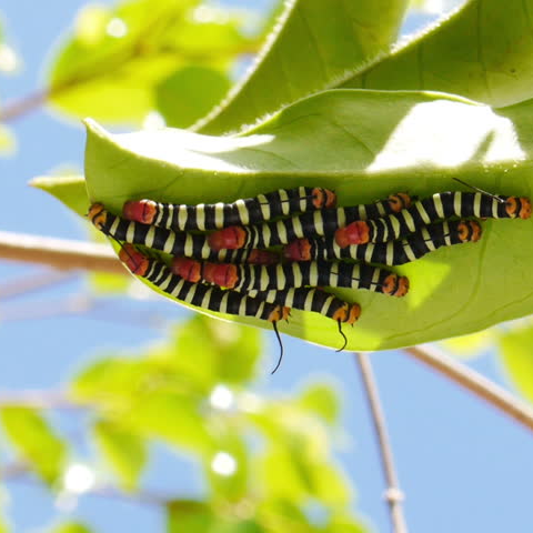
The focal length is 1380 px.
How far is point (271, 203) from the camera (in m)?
0.369
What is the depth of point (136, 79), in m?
0.641
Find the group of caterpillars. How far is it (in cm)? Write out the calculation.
Pixel: (307, 240)
Edges: (120, 257), (530, 213)
Span in the image = √((530 − 120)² + (257 − 213)²) = 412 px
Real span ≈ 11.4 cm
Depth = focal length × real span ÷ span in the image = 1380 × 11.4 ÷ 412 = 38.2 cm
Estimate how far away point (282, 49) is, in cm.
40.0
